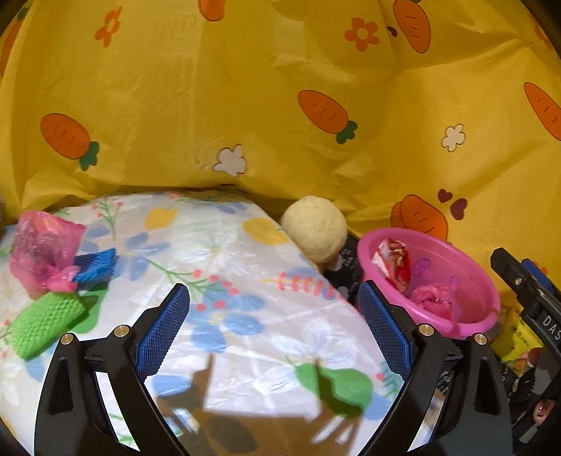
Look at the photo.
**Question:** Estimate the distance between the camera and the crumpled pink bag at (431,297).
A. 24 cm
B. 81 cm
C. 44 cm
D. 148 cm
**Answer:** A

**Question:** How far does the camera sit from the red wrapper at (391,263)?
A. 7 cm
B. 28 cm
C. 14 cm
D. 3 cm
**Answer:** B

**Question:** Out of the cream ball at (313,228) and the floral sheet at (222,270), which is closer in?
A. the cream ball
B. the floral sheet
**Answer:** B

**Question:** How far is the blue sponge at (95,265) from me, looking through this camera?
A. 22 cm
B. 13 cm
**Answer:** A

